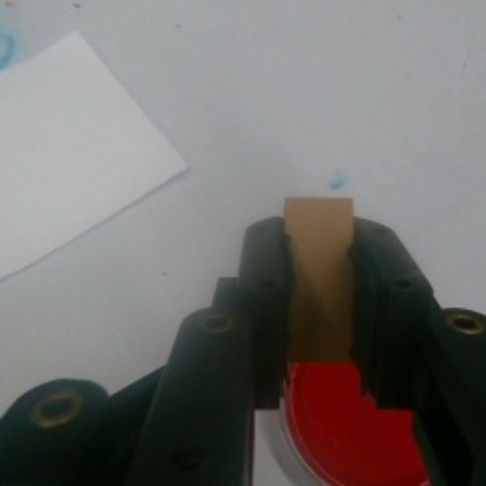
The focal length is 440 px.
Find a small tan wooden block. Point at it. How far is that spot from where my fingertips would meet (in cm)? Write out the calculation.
Where the fingertips would meet: at (315, 276), depth ≈ 11.2 cm
Small tan wooden block: at (318, 217), depth ≈ 10.1 cm
Forward = object depth - fingertip depth = 10.1 - 11.2 = -1.1 cm
Right of the fingertips ≈ 0.0 cm
Down from the fingertips ≈ -1.4 cm
Straight-line distance = √(forward² + right² + down²) = √((-1.1)² + 0.0² + (-1.4)²) = 1.8 cm
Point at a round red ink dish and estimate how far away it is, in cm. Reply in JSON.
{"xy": [355, 444], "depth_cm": 17.1}
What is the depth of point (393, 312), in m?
0.078
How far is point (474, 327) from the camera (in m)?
0.074
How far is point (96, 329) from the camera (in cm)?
18.6
